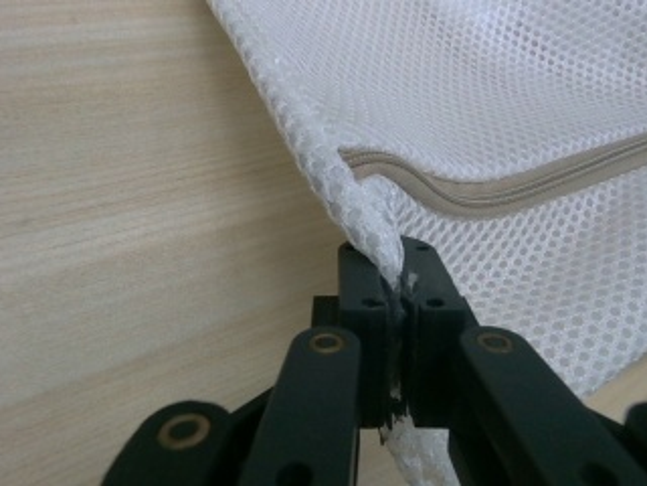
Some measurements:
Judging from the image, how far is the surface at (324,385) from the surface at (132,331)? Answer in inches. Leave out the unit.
3.0

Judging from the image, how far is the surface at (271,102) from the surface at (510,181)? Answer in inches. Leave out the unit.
3.5

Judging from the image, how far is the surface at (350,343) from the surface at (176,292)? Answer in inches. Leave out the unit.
2.7

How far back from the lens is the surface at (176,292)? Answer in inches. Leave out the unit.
4.9

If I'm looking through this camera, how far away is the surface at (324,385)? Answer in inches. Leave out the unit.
2.4

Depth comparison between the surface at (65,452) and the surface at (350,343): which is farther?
surface at (65,452)

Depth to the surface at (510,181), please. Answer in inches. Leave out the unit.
5.9

